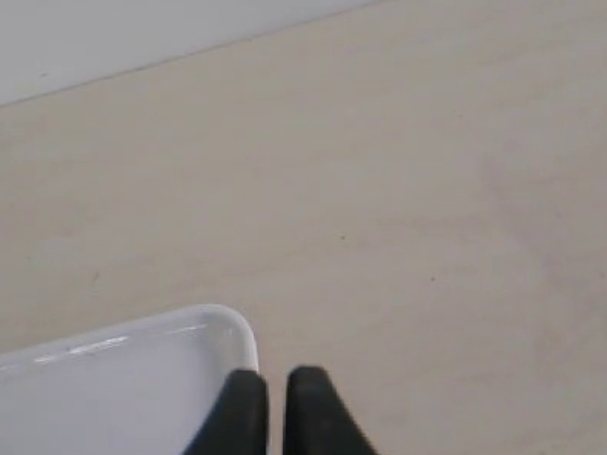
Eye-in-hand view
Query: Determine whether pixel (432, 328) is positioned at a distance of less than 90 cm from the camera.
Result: Yes
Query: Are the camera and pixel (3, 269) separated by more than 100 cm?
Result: No
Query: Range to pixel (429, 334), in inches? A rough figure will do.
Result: About 14 in
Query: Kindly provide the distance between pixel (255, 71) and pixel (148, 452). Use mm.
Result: About 313 mm
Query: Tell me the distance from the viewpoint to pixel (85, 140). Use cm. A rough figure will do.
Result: About 55 cm
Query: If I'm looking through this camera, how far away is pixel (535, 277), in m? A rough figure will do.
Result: About 0.38 m
